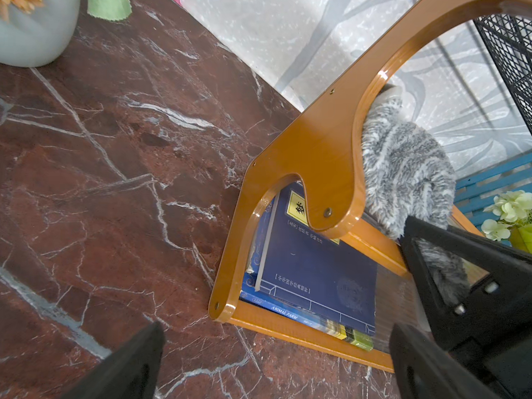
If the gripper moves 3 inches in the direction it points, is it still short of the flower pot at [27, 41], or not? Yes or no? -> Yes
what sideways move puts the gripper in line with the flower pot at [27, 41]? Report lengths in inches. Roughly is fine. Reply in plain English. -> Something like 8 inches left.
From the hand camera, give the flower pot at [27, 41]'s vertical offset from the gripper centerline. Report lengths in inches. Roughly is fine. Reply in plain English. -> You need 4 inches up.
